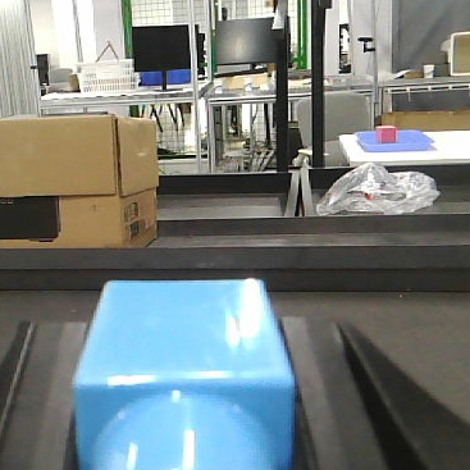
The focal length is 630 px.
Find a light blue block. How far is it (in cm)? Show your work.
Pixel: (185, 379)
Edge pixels: (76, 402), (293, 402)
Apparent size = 293 - 76 = 217 px
Real size ≈ 2.9 cm
Distance from the camera = focal length * real size / apparent size = 630 * 2.9 / 217 = 8.4 cm
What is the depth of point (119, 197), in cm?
102.5
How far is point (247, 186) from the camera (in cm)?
185.9
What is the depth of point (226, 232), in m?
1.233
